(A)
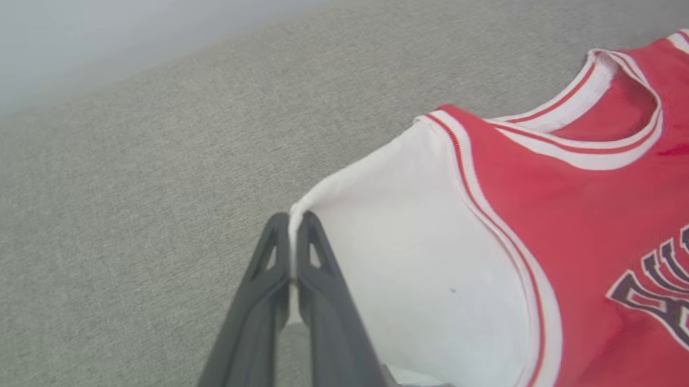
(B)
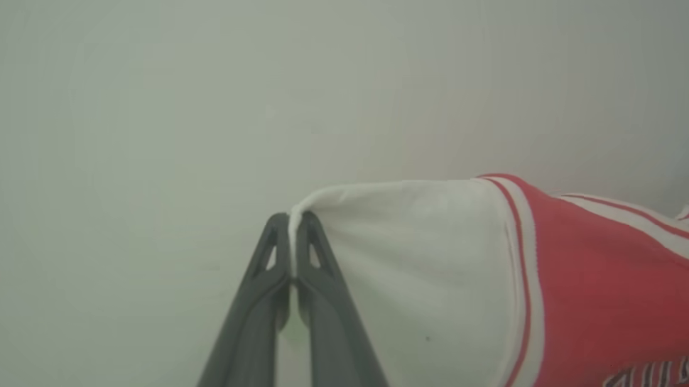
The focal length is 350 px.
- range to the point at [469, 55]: 28.0 centimetres.
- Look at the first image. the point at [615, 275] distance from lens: 20.8 centimetres.
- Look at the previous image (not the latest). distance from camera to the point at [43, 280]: 19.0 centimetres.
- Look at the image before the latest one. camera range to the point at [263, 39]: 30.3 centimetres.
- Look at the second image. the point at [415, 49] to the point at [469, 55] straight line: 4.5 centimetres.
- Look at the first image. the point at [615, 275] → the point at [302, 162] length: 19.7 centimetres.
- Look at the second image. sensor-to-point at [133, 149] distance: 24.9 centimetres.
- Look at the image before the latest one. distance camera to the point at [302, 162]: 23.3 centimetres.
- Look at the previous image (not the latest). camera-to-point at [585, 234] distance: 21.8 centimetres.
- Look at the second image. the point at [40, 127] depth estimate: 23.1 centimetres.
